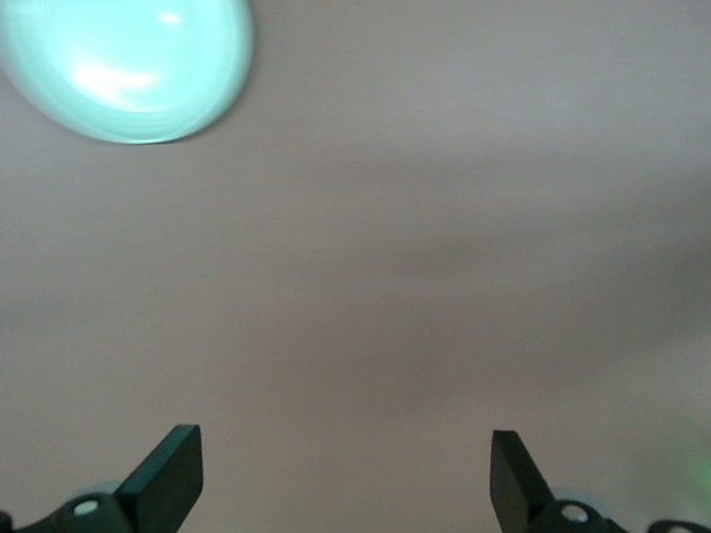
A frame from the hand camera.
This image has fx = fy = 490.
Between the surface at (469, 454) and the surface at (112, 489), the one that comes first in depth is the surface at (112, 489).
Of the surface at (75, 80) and the surface at (583, 403), the more remote from the camera is the surface at (583, 403).
The camera's distance to the surface at (107, 235) comes out to 49.6cm.
The actual distance between the surface at (112, 489) and the surface at (469, 454) is close to 43.8cm.
Relative to the camera, the surface at (575, 61) sits at a depth of 55.6cm.
In this image, the depth of the surface at (435, 442) is roughly 63.8cm.
